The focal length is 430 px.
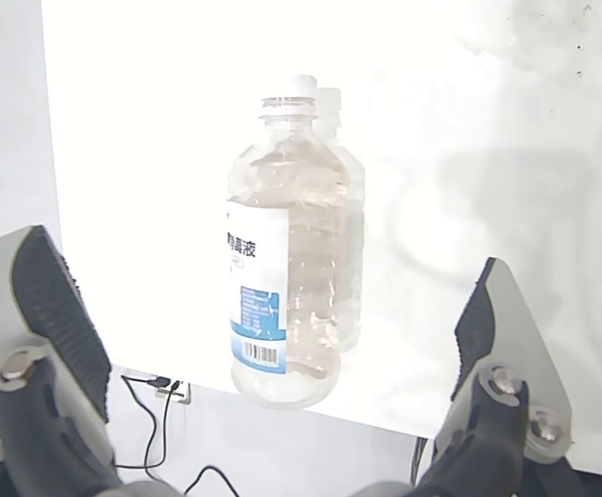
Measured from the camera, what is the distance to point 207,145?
27.5 cm

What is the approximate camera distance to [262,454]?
107.6 cm

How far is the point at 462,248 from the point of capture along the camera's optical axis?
0.247 meters

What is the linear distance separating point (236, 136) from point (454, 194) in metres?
0.136

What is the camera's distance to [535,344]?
0.100m

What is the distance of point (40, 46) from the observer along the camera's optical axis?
98.4cm

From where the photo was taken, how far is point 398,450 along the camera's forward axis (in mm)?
982

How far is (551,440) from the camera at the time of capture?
0.279 ft

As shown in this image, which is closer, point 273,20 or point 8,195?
point 273,20

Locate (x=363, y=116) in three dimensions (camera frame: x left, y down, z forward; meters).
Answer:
(-0.036, -0.076, 0.244)

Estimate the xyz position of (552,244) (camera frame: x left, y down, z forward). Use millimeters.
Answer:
(-135, -2, 234)

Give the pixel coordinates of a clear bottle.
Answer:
(293, 198)

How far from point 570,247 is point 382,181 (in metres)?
0.105

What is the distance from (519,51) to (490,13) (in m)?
0.024

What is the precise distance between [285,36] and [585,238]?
0.655ft

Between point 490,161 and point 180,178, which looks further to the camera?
point 180,178

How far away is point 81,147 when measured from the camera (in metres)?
0.304
